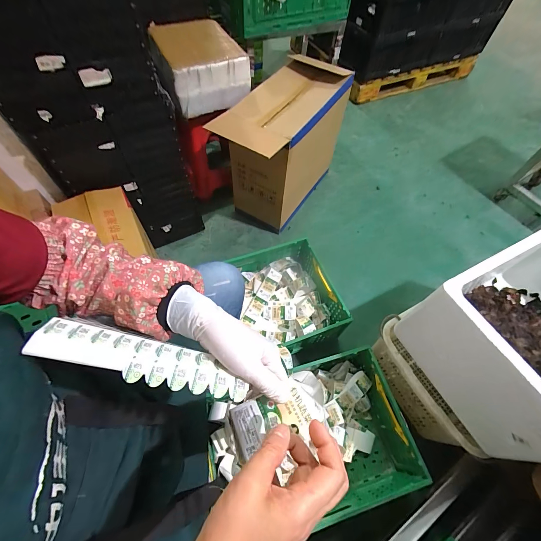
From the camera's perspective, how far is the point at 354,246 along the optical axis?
1.409m

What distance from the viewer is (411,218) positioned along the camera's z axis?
1.480 m

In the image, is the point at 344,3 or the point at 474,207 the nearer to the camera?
the point at 344,3

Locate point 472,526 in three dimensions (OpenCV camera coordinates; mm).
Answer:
(532, 672, 725)

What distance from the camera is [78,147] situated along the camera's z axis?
0.852 meters

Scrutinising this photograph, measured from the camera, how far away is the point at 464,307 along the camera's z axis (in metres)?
0.618

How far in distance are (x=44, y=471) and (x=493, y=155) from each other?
2388 mm

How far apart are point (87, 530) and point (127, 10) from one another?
3.410 ft

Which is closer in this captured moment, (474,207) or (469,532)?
(469,532)

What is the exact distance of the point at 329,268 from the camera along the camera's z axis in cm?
133.1

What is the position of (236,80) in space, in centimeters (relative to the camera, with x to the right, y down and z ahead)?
(-13.4, -75.7, 109.7)

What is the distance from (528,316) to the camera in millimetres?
878

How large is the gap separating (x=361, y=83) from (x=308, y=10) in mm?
752

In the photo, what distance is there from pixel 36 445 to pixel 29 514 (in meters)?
0.047

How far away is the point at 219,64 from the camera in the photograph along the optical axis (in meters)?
1.050

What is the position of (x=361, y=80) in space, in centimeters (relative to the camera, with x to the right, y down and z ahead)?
(60.2, -126.0, 182.7)

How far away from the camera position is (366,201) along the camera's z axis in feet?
5.101

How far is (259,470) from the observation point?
21.8 cm

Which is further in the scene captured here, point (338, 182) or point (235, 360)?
point (338, 182)

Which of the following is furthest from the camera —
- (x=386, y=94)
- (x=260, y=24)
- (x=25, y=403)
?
(x=386, y=94)

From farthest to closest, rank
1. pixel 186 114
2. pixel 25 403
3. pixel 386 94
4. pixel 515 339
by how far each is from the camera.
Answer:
pixel 386 94 → pixel 186 114 → pixel 515 339 → pixel 25 403

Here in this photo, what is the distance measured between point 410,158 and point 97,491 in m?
1.945

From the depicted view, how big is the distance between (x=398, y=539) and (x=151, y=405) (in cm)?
78.6
